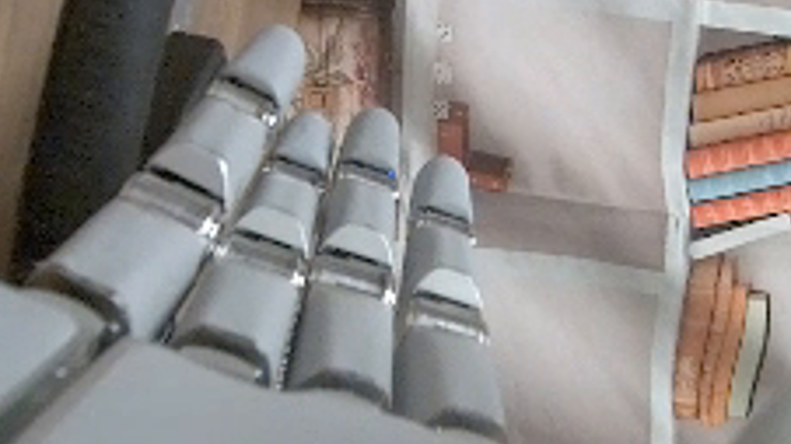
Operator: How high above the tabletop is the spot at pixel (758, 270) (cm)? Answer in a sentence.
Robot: Relative to the tabletop, the height of the spot at pixel (758, 270) is 35.9 cm.
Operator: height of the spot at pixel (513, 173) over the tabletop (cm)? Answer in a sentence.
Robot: Measured up from the tabletop, the spot at pixel (513, 173) is at 16.8 cm.
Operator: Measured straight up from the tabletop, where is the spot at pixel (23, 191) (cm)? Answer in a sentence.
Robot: Measured up from the tabletop, the spot at pixel (23, 191) is at 0.0 cm.
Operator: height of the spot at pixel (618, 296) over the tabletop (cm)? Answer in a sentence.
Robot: The spot at pixel (618, 296) is 26.3 cm above the tabletop.
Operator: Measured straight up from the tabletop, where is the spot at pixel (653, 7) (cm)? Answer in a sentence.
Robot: The spot at pixel (653, 7) is 24.7 cm above the tabletop.
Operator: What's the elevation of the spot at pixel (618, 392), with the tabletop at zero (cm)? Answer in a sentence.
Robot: The spot at pixel (618, 392) is 27.9 cm above the tabletop.
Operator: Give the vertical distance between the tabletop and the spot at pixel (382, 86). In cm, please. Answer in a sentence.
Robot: The spot at pixel (382, 86) is 6.6 cm above the tabletop.
